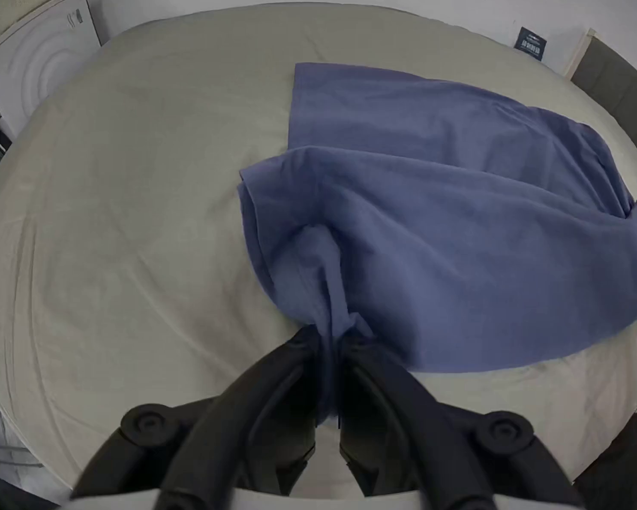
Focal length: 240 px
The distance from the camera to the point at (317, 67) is 22 cm.
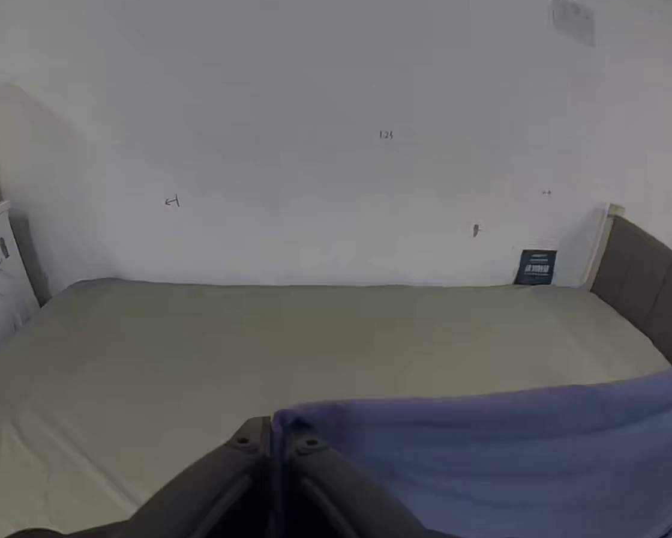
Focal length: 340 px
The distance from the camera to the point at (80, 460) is 42 cm.
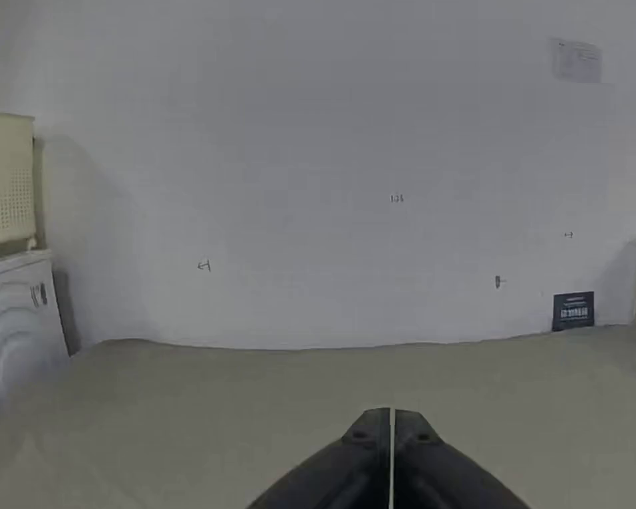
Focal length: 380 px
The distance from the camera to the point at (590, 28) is 97 cm.
